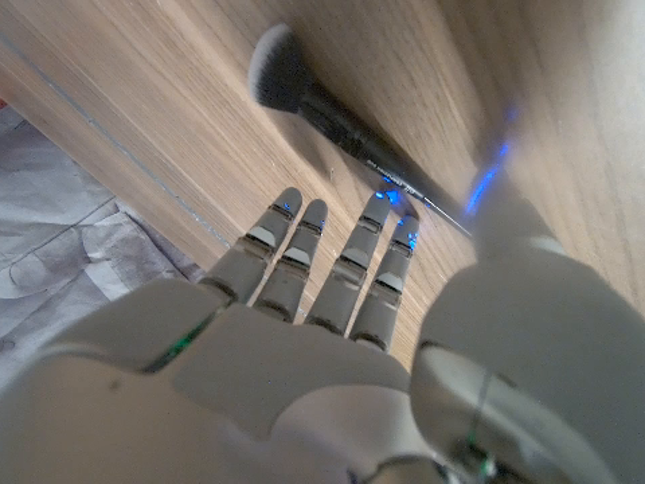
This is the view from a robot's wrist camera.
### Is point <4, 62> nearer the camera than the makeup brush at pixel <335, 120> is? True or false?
false

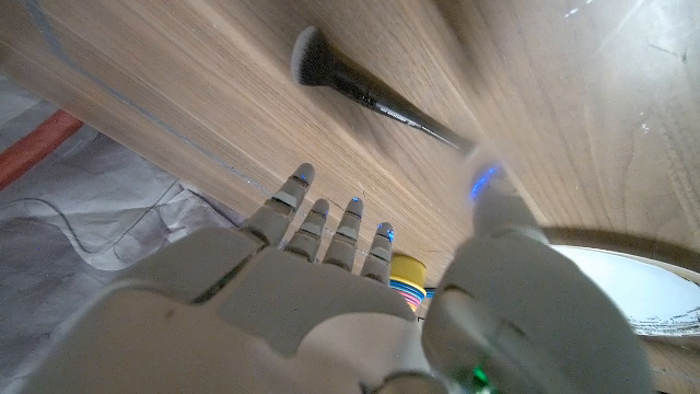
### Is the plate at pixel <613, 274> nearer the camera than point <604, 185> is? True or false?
false

